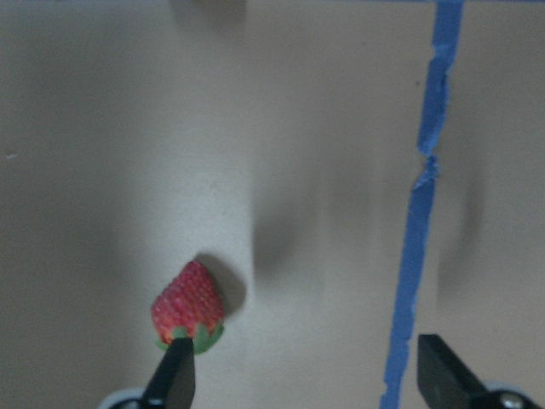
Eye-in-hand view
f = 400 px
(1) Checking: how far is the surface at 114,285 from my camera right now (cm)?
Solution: Approx. 18.5cm.
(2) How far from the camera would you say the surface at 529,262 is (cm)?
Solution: Approx. 16.2cm.
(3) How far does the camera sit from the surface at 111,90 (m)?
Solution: Approx. 0.169m.
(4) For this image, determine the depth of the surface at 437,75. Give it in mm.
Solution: Approx. 152mm.
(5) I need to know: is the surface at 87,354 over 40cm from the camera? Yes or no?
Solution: No.
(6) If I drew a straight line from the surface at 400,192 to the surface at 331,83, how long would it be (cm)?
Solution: Approx. 5.3cm.
